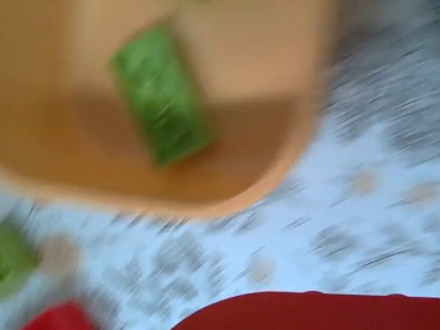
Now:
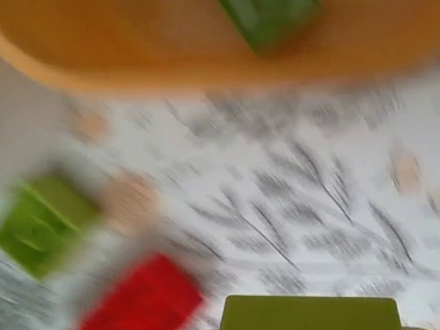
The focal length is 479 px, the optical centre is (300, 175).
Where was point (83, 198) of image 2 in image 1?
[25, 248]
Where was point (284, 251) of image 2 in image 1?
[164, 316]
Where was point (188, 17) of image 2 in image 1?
[121, 130]
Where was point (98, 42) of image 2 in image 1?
[46, 143]
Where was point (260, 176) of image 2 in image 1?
[155, 256]
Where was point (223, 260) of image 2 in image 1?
[119, 315]
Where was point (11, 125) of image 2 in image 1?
out of view
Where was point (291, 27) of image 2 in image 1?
[184, 155]
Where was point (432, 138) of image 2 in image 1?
[281, 251]
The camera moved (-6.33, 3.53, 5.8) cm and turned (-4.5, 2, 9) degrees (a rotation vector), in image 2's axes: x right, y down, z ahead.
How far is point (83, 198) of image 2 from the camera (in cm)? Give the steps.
Same point in image 1: (25, 248)
Lens distortion: small
With the camera's turn undone = (25, 248) rotated by (4.5, -2, -9) degrees = (18, 255)
Shift in x = 18 - 83 = -65 px
Pixels from centre = 18 - 300 = -282 px
Depth = (focal length · move right - pixels from centre · move ahead) / shift = (479 · (-6.33) - (-282) · 5.8) / (-65) = (-3032.07 - (-1635.6)) / (-65) = -1396.47 / (-65) = 21.5 cm
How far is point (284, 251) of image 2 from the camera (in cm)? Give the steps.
Same point in image 1: (164, 316)
Lens distortion: small
With the camera's turn undone = (164, 316) rotated by (4.5, -2, -9) degrees = (170, 298)
Shift in x = 170 - 284 = -114 px
Pixels from centre = 170 - 300 = -130 px
Depth = (focal length · move right - pixels from centre · move ahead) / shift = (479 · (-6.33) - (-130) · 5.8) / (-114) = (-3032.07 - (-754)) / (-114) = -2278.07 / (-114) = 20.0 cm
